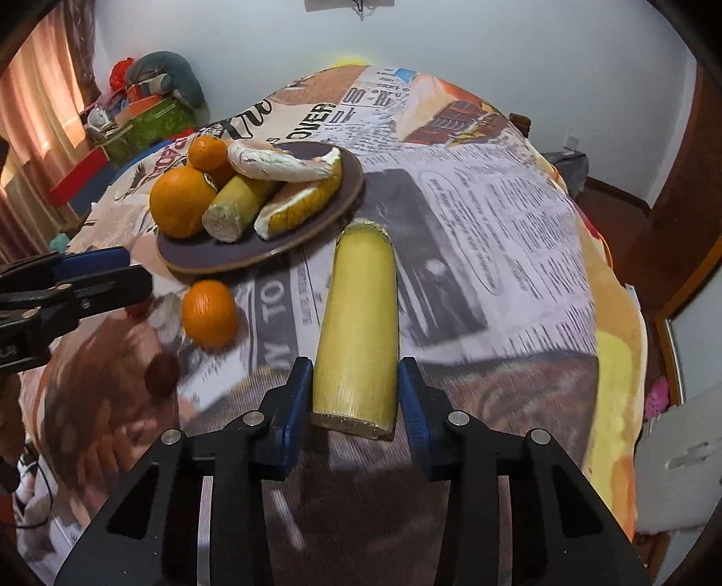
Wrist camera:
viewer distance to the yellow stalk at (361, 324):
123 millimeters
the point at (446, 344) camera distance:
142 millimeters
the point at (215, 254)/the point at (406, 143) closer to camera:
the point at (215, 254)
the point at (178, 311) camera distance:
169 millimeters
